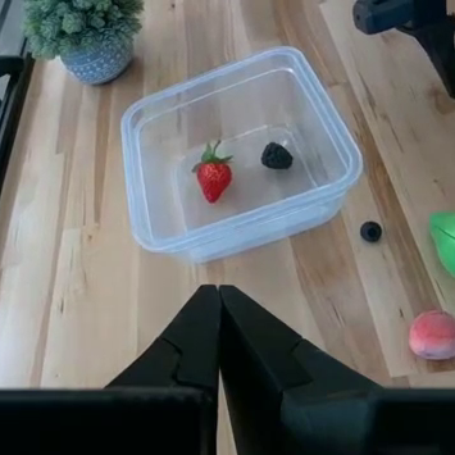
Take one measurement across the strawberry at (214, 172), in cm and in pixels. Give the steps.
Real size: about 3.2 cm
Edges: (199, 163), (230, 181)
Size in the image = sqrt((230 - 199)^2 + (181 - 163)^2) = 36 px
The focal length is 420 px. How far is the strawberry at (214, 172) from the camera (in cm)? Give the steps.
Distance from the camera = focal length * real size / size in the image = 420 * 3.2 / 36 = 37.3 cm
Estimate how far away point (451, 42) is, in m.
0.31
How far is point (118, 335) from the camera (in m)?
0.34
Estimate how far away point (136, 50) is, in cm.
55.0
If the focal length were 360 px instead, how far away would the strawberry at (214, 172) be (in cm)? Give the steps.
Distance from the camera = focal length * real size / size in the image = 360 * 3.2 / 36 = 32.0 cm
